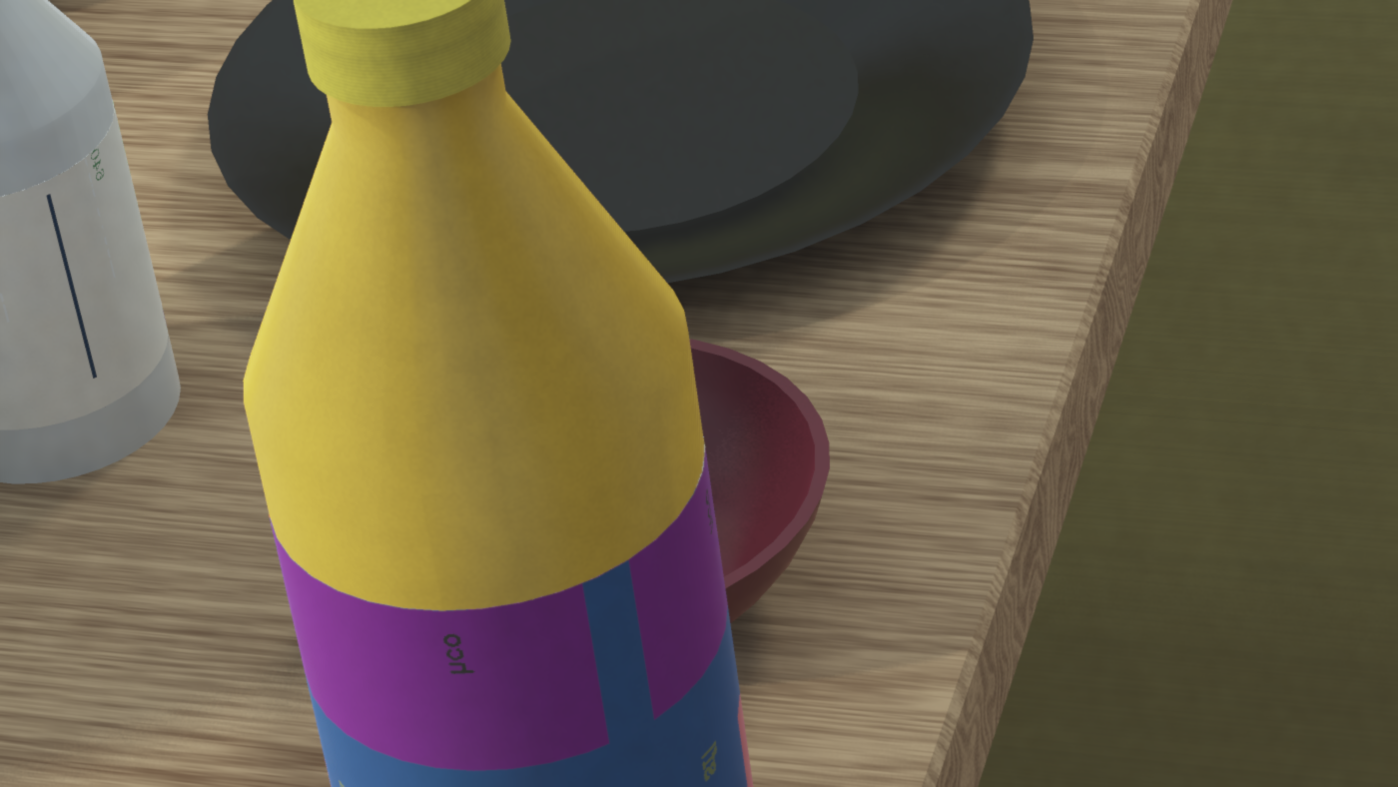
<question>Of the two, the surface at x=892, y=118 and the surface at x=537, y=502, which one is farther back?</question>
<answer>The surface at x=892, y=118.</answer>
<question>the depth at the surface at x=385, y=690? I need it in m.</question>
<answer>About 0.582 meters.</answer>
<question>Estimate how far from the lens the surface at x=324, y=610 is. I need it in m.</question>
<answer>About 0.581 meters.</answer>
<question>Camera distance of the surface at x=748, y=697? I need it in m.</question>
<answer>About 0.750 meters.</answer>
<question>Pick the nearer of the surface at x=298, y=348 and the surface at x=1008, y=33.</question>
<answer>The surface at x=298, y=348.</answer>
